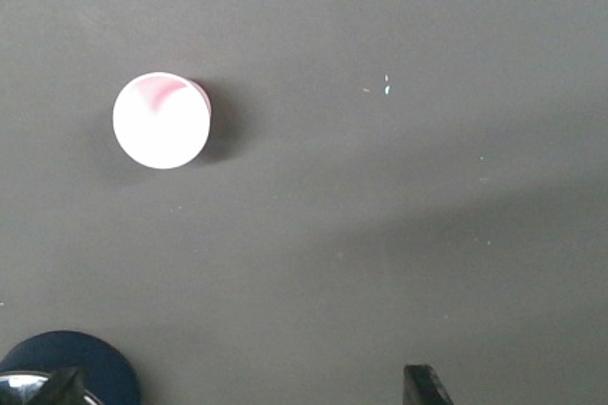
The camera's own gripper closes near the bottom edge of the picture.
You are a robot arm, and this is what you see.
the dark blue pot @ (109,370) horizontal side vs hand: Left.
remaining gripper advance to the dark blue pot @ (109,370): 0.38 m.
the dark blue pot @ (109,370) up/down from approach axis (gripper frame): 0.15 m down.
